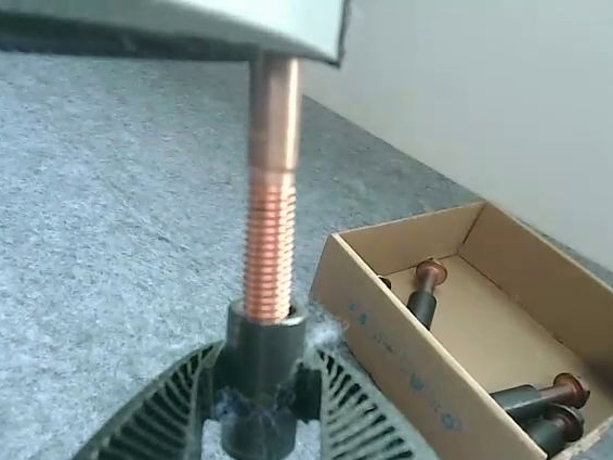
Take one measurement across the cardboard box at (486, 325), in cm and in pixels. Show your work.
True span ~ 16.1 cm
Edges: (400, 220), (586, 447)
Apparent span = sqrt((586 - 400)**2 + (447 - 220)**2) = 293 px
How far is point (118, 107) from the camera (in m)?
0.47
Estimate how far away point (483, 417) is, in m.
0.21
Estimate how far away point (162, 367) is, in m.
0.25
